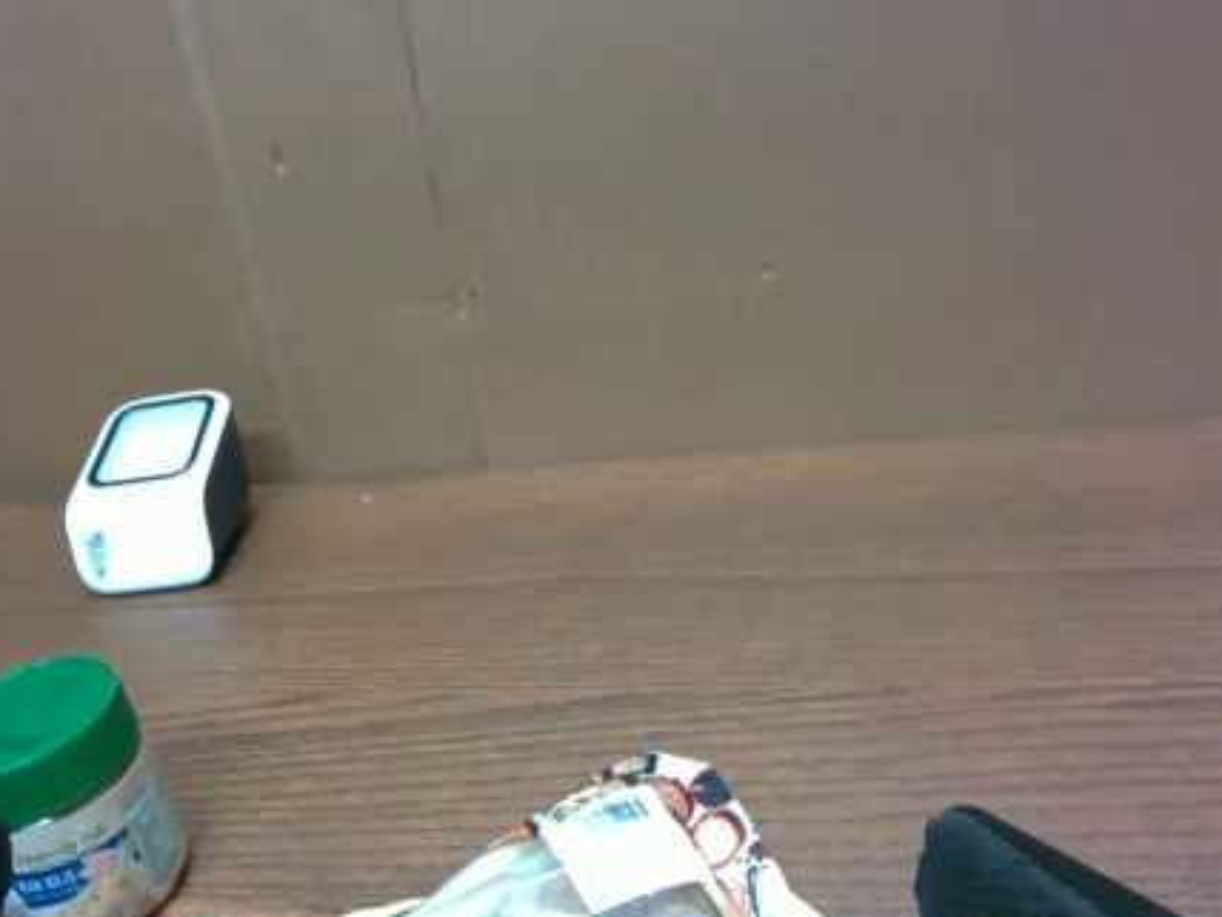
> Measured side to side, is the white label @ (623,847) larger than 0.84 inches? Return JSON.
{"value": true}
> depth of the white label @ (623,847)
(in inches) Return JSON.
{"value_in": 11.2}
